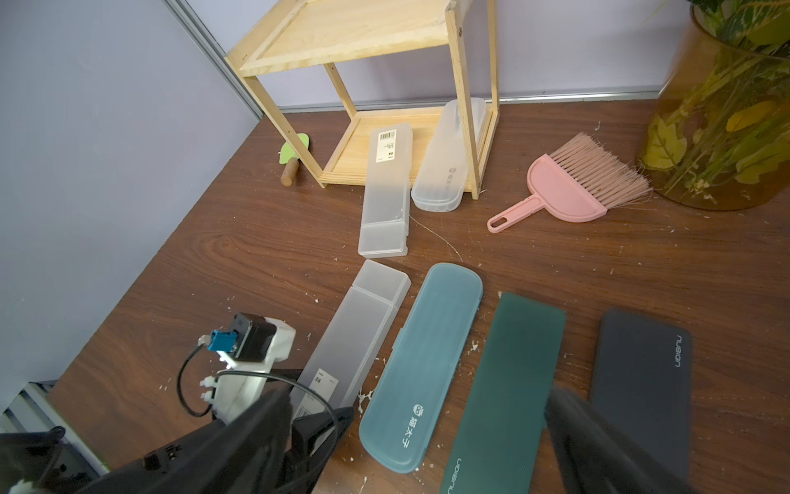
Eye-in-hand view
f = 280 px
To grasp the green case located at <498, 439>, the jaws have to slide right.
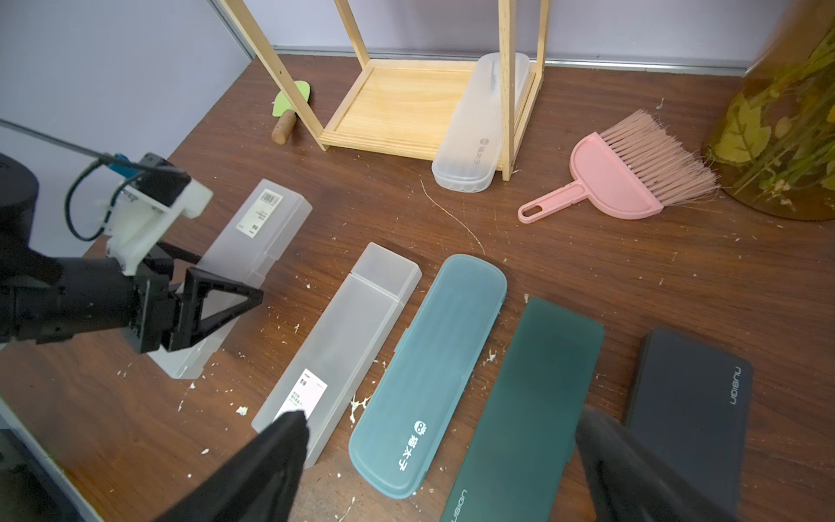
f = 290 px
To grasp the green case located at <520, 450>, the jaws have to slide right.
